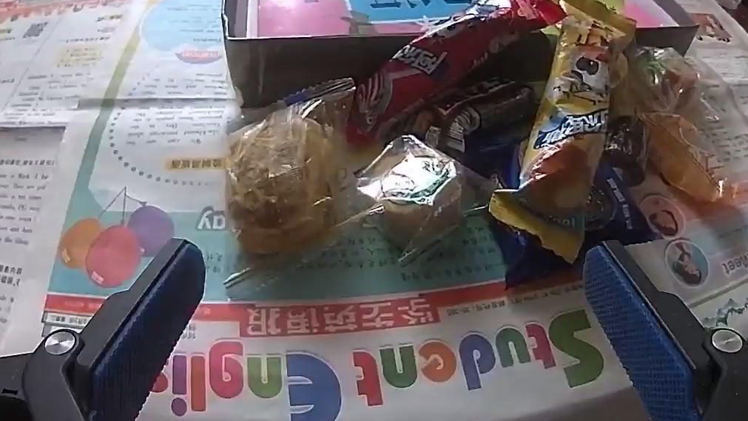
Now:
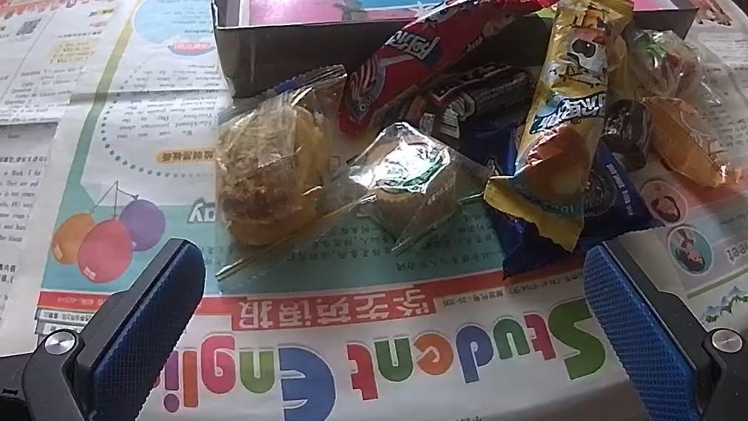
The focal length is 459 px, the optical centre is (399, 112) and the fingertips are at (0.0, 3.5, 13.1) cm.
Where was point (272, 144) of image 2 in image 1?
[282, 155]
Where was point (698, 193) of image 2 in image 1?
[696, 208]
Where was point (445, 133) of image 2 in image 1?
[451, 146]
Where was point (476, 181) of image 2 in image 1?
[480, 194]
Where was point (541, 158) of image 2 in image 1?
[544, 173]
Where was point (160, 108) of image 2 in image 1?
[168, 115]
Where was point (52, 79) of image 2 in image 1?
[60, 83]
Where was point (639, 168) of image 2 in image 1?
[639, 183]
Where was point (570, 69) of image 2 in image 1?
[574, 87]
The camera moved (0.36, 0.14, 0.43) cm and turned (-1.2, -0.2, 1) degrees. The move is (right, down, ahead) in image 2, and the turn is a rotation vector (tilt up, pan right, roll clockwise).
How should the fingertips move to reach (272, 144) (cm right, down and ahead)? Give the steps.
Same point in image 1: (282, 155)
Lens distortion: small
Without the rotation = (282, 155) rotated by (1.2, 0.2, -1) degrees = (285, 147)
Shift in x = 285 - 272 = 13 px
Pixels from centre = 285 - 399 = -114 px
Depth = (focal length * move right - pixels from centre * move ahead) / shift = (459 * 0.36 - (-114) * 0.43) / 13 = (165.24 - (-49.02)) / 13 = 214.26 / 13 = 16.5 cm
Right of the camera = (x - centre x) * depth / focal length = (272 - 399) * 16.5 / 459 = -4.6 cm
Down from the camera = (y - centre y) * depth / focal length = (144 - 112) * 16.5 / 459 = 1.2 cm
Offset = (right, down, depth) - fingertips = (-4.6, 1.2, 16.5) - (0.0, 3.5, 13.1) = (-4.6, -2.3, 3.4) cm
Would closing now pinch that exact spot? no
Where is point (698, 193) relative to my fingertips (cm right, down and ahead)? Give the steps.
Same point in image 1: (696, 208)
Lens distortion: too large to triangulate
Estimated depth ≈ 19.9 cm
Right of the camera ≈ 15.6 cm
Down from the camera ≈ 4.2 cm
Offset = (right, down, depth) - fingertips = (15.6, 4.2, 19.9) - (0.0, 3.5, 13.1) = (15.6, 0.7, 6.8) cm
Would closing now pinch that exact spot? no
